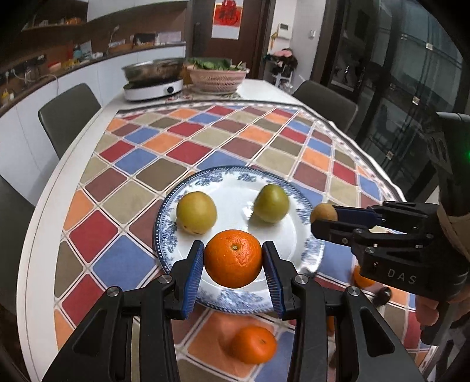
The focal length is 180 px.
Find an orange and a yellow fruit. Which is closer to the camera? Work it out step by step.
Orange: at (232, 254), depth ~ 10.2 cm
Yellow fruit: at (196, 211), depth ~ 19.1 cm
Depths: 10.2 < 19.1
Closer to the camera: orange
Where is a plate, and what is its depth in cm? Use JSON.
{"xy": [234, 187], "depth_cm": 27.2}
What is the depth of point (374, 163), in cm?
41.6
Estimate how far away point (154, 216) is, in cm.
22.9
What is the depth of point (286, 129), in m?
0.454
